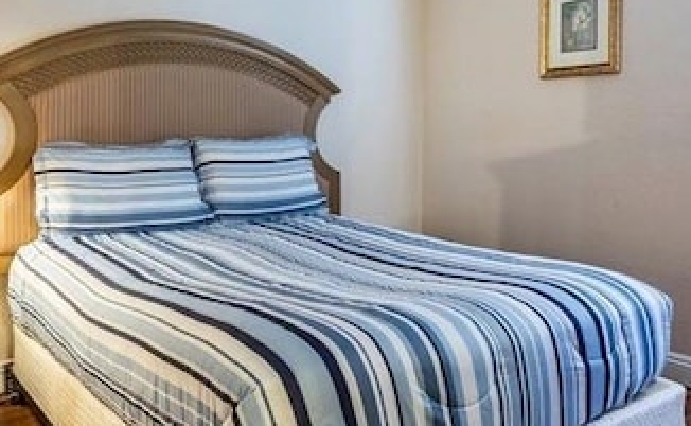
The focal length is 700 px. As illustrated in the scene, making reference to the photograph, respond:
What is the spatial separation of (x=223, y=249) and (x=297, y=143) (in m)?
1.02

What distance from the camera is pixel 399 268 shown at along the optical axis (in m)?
2.11

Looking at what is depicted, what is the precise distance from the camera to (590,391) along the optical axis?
177 centimetres

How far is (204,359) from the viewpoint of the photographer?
1.42 m

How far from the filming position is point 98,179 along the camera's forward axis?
2665 millimetres

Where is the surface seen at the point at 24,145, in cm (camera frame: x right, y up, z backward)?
(-129, 27, -278)

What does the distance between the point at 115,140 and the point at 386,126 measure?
63.5 inches

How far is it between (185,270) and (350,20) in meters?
2.17

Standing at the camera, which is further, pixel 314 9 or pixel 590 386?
pixel 314 9

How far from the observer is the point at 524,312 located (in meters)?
1.67

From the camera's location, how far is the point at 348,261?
87.4 inches

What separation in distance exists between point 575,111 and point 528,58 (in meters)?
0.39

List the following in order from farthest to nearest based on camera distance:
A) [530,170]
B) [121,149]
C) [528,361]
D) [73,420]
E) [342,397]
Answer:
[530,170] > [121,149] > [73,420] > [528,361] > [342,397]

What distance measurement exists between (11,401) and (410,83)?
104 inches

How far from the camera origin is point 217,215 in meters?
2.91

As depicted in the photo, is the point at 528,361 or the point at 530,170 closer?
the point at 528,361

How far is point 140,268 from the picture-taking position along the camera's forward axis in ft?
7.00

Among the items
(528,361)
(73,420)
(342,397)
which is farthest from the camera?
(73,420)

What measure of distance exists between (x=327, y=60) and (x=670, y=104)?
1708mm

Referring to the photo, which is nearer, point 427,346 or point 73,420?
point 427,346

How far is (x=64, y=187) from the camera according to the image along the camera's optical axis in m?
2.60

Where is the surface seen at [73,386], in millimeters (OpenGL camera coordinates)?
(-816, -519, -2084)

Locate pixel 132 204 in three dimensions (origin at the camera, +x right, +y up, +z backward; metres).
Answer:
(-0.82, 0.03, -2.68)
